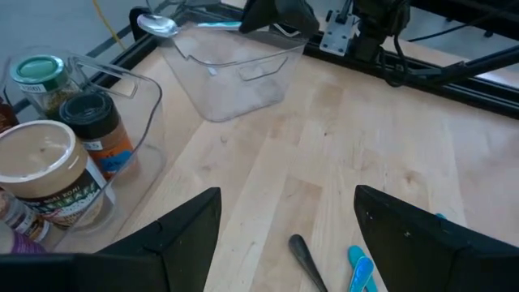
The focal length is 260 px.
Prompt: For the fingers to point straight at the jar at (40, 74), how much horizontal and vertical travel is needed? Report lengths in mm.
Response: Left 220 millimeters; up 38 millimeters

Prompt: Is the black cap on the left or right of the gripper as seen in the photo?
Response: Left

Prompt: How much farther forward along the gripper's pointing direction is the black cap than the fingertips? Report lengths in mm.
Response: Approx. 134 millimeters

Prompt: 400 millimeters forward along the gripper axis — would that still leave it short of the jar at (40, 74)?
Response: No

